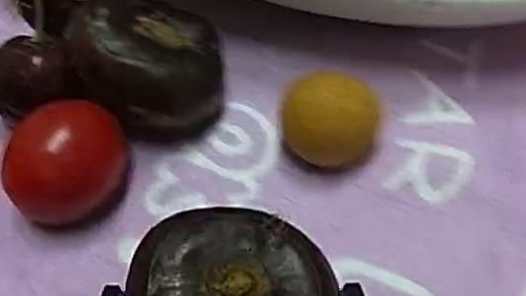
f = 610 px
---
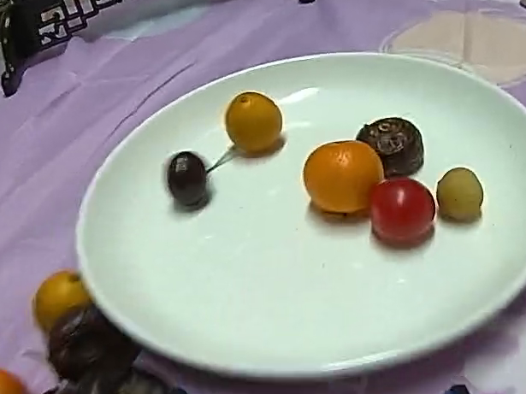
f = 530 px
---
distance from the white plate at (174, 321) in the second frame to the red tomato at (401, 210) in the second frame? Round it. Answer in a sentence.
The distance is about 5 inches.
